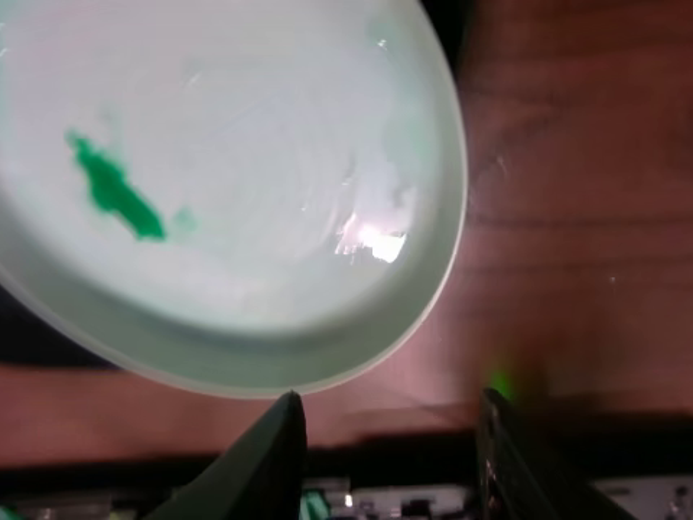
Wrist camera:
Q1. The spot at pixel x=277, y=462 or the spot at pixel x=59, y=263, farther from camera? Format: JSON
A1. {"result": "spot at pixel x=59, y=263"}

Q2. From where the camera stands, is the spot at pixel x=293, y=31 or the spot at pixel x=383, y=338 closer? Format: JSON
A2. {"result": "spot at pixel x=293, y=31"}

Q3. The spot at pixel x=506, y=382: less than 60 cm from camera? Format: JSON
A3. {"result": true}

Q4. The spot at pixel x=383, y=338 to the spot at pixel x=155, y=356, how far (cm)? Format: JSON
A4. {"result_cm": 10.0}

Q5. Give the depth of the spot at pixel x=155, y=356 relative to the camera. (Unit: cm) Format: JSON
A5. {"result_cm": 20.9}

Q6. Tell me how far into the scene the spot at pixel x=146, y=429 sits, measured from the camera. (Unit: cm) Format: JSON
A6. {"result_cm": 29.6}

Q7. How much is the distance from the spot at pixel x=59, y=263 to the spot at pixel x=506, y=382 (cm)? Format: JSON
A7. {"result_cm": 21.3}

